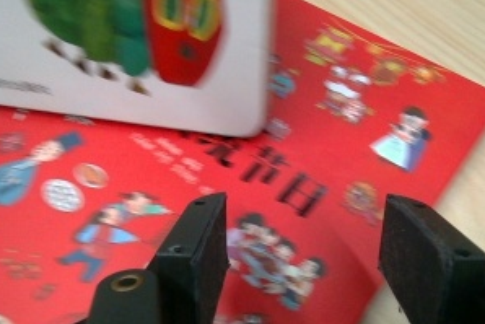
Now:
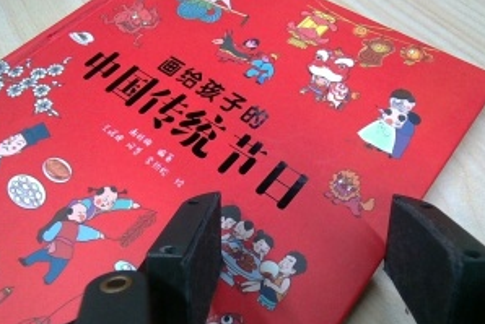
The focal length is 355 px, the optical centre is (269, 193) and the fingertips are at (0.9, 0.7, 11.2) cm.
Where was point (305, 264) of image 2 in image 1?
[324, 268]
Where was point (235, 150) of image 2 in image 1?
[258, 161]
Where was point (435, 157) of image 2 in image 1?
[443, 170]
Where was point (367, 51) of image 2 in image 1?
[381, 69]
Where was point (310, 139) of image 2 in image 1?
[328, 151]
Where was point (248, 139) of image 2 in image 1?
[270, 150]
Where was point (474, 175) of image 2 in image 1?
[479, 188]
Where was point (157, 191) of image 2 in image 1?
[185, 197]
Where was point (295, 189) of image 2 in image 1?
[314, 199]
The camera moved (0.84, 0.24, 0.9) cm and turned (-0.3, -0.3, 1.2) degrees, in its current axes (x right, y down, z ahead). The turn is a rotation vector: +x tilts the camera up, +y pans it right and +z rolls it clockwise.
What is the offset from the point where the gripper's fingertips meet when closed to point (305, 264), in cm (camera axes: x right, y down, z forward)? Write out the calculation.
In image 1: (324, 268)
Lens distortion: small
With the camera's turn undone = (324, 268) rotated by (0.3, 0.3, -1.2) degrees = (327, 265)
Parallax in x = 327 − 305 = 22 px
Pixels from centre = 327 − 269 = 58 px
Depth = (focal length × move right − pixels from centre × move ahead) ÷ parallax = (355 × 0.84 − 58 × 0.9) ÷ 22 = (298.2 − 52.2) ÷ 22 = 246 ÷ 22 = 11.2 cm
Right of the camera = (x − centre x) × depth ÷ focal length = (305 − 269) × 11.2 ÷ 355 = 1.1 cm
Down from the camera = (y − centre y) × depth ÷ focal length = (264 − 193) × 11.2 ÷ 355 = 2.2 cm
From the fingertips = (right, down, depth) − fingertips = (1.1, 2.2, 11.2) − (0.9, 0.7, 11.2) = (0.2, 1.5, 0.0) cm
Between the fingers? maybe
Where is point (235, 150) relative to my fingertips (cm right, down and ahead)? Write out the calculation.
In image 1: (258, 161)
Lens distortion: small
With the camera's turn undone = (258, 161) rotated by (0.3, 0.3, -1.2) degrees = (259, 159)
Parallax in x = 259 − 235 = 24 px
Pixels from centre = 259 − 269 = -10 px
Depth = (focal length × move right − pixels from centre × move ahead) ÷ parallax = (355 × 0.84 − (-10) × 0.9) ÷ 24 = (298.2 − (-9)) ÷ 24 = 307.2 ÷ 24 = 12.8 cm
Right of the camera = (x − centre x) × depth ÷ focal length = (235 − 269) × 12.8 ÷ 355 = -1.2 cm
Down from the camera = (y − centre y) × depth ÷ focal length = (150 − 193) × 12.8 ÷ 355 = -1.6 cm
From the fingertips = (right, down, depth) − fingertips = (-1.2, -1.6, 12.8) − (0.9, 0.7, 11.2) = (-2.1, -2.3, 1.6) cm
Between the fingers? no
